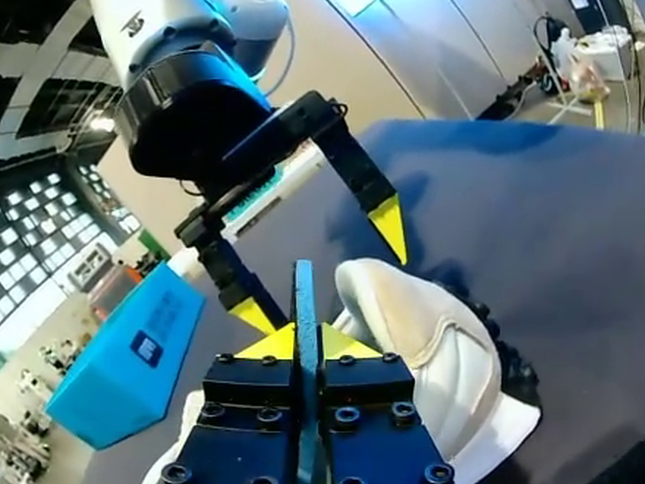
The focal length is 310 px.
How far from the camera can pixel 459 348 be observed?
0.10m

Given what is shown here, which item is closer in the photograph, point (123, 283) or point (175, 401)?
point (175, 401)

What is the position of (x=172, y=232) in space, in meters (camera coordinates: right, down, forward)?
(-1.255, -0.056, 2.384)

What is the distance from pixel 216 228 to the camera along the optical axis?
200 mm

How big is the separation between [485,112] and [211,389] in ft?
8.18

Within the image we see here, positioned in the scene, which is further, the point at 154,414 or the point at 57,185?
the point at 57,185

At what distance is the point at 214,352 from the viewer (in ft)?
1.45

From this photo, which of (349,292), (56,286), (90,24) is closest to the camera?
(349,292)

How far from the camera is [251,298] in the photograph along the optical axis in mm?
187

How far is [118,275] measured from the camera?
117.49 inches

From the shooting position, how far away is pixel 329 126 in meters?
0.17

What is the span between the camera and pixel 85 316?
19.953 feet

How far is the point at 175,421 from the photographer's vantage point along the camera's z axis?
13.64 inches

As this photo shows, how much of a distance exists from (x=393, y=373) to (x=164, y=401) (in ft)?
1.53

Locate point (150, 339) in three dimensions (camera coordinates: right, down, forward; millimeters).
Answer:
(-295, 178, 462)

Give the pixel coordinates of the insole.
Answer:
(304, 301)

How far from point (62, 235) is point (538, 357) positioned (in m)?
8.66

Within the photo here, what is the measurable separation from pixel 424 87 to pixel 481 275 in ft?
6.84

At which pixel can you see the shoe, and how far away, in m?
(428, 354), 0.094 m
